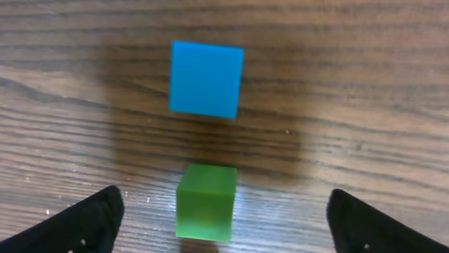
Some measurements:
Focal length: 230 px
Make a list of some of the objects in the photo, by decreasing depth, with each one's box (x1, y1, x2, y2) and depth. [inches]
1. green cube: [176, 164, 237, 242]; 4.0 in
2. blue cube: [170, 41, 243, 119]; 3.5 in

